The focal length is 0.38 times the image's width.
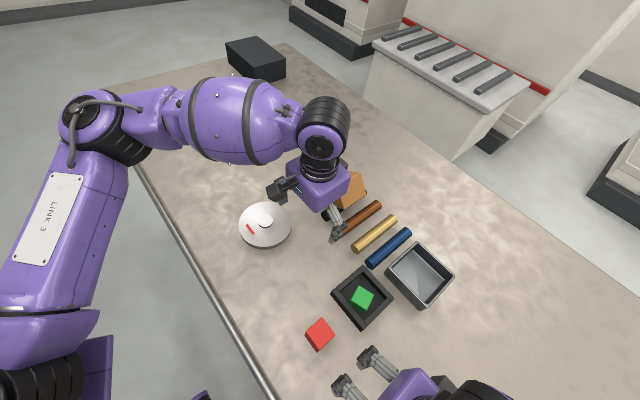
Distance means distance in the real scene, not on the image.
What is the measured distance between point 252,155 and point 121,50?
353.8 cm

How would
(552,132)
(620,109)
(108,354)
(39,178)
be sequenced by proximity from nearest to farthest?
1. (108,354)
2. (39,178)
3. (552,132)
4. (620,109)

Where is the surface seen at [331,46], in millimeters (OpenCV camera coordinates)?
(145, -1938, 3279)

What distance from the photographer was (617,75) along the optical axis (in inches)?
129.52

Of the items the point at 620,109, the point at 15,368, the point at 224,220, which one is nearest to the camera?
the point at 15,368

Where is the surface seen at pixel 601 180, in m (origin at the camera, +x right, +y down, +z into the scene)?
(2.370, -0.164, 2.187)

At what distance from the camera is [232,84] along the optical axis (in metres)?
0.334

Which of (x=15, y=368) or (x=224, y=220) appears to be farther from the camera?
(x=224, y=220)

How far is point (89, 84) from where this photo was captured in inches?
94.60

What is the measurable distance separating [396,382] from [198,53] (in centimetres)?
352.1

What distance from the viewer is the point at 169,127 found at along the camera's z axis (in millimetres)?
371

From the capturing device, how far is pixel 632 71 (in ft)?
10.445

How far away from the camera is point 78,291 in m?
0.347

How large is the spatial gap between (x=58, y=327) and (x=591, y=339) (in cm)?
115.0

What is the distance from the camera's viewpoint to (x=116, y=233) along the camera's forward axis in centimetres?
159.6

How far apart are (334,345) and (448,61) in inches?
76.38

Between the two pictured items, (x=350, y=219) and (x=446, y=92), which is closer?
(x=350, y=219)

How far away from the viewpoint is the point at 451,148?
189.6 centimetres

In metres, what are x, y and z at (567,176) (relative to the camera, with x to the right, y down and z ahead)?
(2.232, -0.212, 2.343)

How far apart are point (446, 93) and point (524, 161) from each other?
4.235 ft

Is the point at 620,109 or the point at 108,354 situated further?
the point at 620,109

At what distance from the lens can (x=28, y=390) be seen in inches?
11.32

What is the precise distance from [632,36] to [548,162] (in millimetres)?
2294
